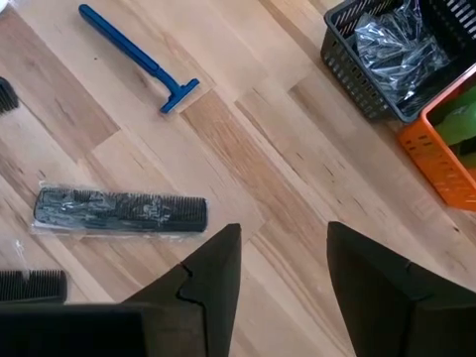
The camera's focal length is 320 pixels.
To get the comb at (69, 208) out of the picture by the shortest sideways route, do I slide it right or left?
left
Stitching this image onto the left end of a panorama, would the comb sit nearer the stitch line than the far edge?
no
